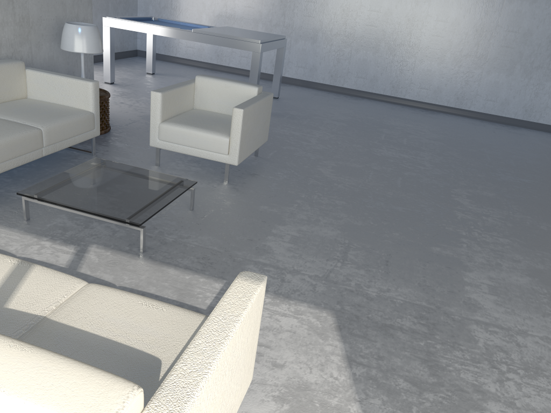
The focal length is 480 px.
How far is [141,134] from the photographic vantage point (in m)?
4.53

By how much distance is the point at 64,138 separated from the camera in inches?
135

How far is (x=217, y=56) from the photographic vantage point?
8.20 metres

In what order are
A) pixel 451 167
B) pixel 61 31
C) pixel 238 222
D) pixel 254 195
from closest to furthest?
pixel 238 222 < pixel 254 195 < pixel 61 31 < pixel 451 167

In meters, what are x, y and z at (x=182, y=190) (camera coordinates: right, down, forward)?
(-0.59, -0.10, 3.01)

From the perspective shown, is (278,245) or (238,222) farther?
(238,222)

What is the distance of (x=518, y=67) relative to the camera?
23.0 feet

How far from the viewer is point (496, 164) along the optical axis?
5.22 m

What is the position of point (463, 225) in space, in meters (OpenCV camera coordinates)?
(1.40, 0.14, 3.56)

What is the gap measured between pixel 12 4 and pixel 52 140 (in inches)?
51.9

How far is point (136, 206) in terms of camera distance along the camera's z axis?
2711 mm

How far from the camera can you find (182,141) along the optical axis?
366 cm

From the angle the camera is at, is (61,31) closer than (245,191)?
No

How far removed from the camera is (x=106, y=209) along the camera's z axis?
263 centimetres

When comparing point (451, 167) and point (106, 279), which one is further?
point (451, 167)

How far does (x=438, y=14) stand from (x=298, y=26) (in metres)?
2.13

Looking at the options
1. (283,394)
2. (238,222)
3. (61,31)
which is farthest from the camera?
(61,31)

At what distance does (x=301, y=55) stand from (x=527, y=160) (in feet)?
12.8

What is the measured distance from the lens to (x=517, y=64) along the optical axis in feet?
22.9

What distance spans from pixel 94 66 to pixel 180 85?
3.96 meters

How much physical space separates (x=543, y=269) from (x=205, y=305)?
223 cm

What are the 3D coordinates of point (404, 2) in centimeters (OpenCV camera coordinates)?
(192, -304, 711)

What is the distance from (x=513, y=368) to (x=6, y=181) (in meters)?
3.21
